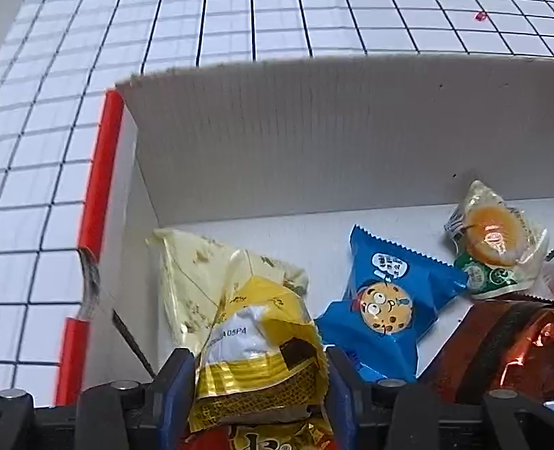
Question: closer one? the white cardboard box at pixel (398, 138) / the yellow packet at pixel (254, 350)
Answer: the yellow packet

Question: I need to know which is nearer the camera, the point at (18, 283) or the blue cookie packet at pixel (389, 309).
Answer: the blue cookie packet at pixel (389, 309)

Question: Give me the range from the camera to the pale yellow bag at pixel (207, 275). Roughly is fine.
Answer: around 24 centimeters

Question: I want to know how far the point at (377, 173) is from the camera. Roughly is fine.
Answer: around 29 centimeters

